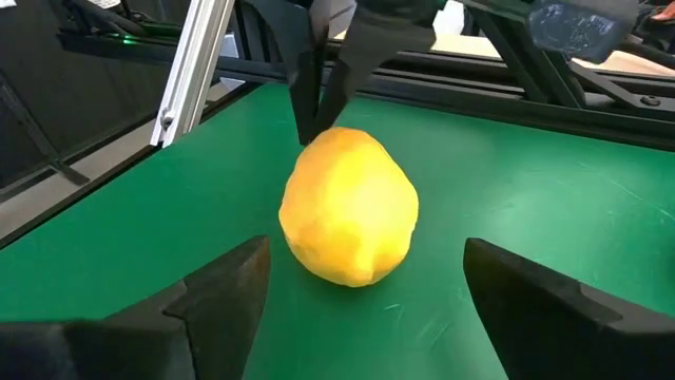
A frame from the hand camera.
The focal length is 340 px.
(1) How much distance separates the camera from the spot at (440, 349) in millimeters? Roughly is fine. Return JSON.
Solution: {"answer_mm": 115}
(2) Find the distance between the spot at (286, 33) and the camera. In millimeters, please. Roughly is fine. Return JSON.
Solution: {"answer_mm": 125}
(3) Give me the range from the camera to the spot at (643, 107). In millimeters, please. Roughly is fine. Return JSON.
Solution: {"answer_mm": 196}
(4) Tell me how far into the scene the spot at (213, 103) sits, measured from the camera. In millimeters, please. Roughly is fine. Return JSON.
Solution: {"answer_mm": 269}
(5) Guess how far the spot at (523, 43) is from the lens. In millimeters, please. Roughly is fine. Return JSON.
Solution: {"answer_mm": 200}
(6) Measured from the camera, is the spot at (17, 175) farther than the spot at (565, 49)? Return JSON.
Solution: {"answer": true}
